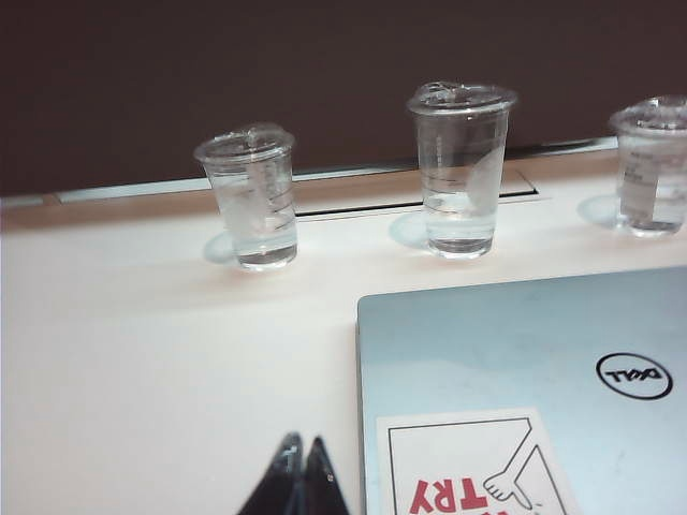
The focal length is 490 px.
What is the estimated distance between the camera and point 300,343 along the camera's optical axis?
0.382 metres

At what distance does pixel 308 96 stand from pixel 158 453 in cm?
50.0

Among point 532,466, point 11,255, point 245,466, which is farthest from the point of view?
point 11,255

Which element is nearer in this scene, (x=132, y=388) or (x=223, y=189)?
(x=132, y=388)

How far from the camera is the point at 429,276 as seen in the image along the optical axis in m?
0.453

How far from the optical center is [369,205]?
24.33 inches

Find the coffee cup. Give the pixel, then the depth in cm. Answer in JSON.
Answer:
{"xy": [461, 173], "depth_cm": 43.0}

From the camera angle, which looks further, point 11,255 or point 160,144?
point 160,144

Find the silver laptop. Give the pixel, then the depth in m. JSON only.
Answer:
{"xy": [515, 355], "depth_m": 0.315}

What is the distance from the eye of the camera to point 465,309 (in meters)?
0.365

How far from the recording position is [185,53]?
0.633 m

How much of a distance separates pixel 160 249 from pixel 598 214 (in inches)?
19.30

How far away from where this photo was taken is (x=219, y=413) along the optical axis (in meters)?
0.324

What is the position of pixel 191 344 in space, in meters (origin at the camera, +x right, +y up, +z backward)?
(-0.130, -0.070, -0.395)

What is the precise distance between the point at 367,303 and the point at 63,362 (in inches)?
9.75

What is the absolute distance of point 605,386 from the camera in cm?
28.4

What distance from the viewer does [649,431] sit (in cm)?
25.4

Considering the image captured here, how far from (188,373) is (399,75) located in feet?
1.549

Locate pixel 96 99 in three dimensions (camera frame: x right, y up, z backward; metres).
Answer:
(-0.349, 0.217, -0.666)
